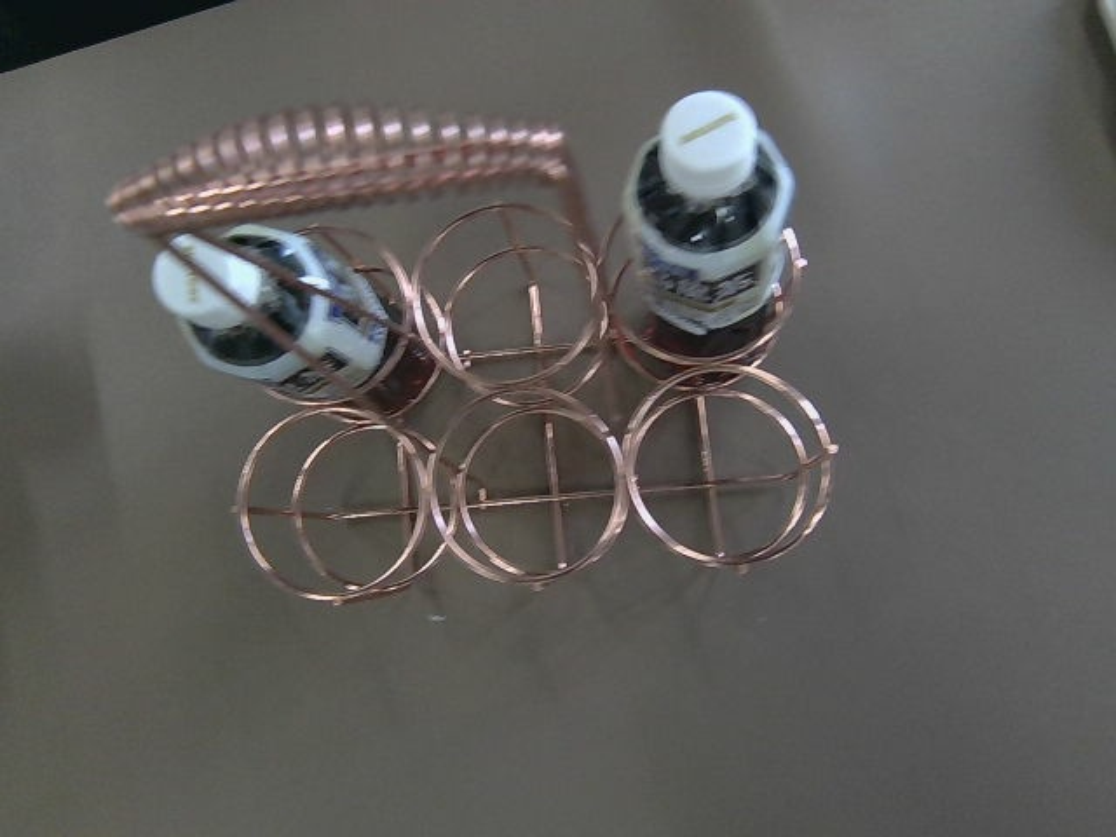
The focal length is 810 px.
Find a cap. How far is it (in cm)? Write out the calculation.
Position in the image: (707, 135)
Opposite edges: (708, 91), (708, 199)
Size in the image = 199 - 91 = 108 px
True size ≈ 3.7 cm
Distance from the camera = focal length · true size / size in the image = 810 · 3.7 / 108 = 27.8 cm
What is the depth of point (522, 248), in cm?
49.0
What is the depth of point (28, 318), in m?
0.510
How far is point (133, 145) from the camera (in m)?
0.526
